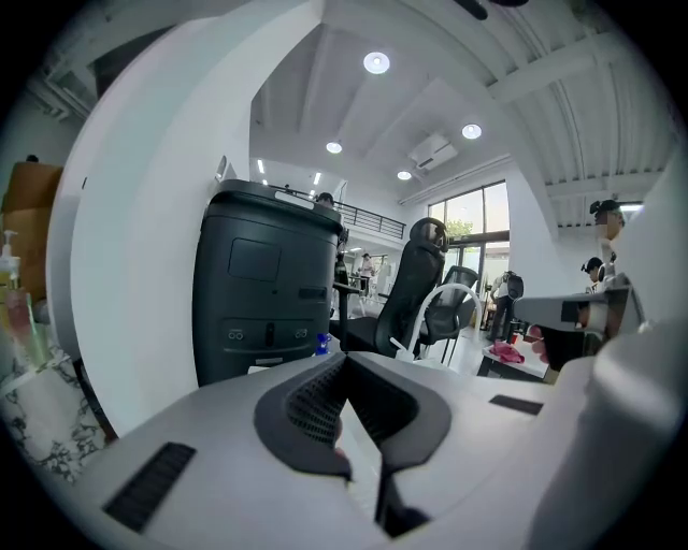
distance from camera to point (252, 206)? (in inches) Looks like 18 in.
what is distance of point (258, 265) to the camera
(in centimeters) Maybe 48 cm.
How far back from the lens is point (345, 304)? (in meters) Point (345, 304) sits about 0.88 m away.
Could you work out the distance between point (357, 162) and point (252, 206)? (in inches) About 234 in apart.
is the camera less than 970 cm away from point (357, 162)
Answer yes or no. Yes.
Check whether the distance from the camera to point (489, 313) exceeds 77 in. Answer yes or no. Yes.
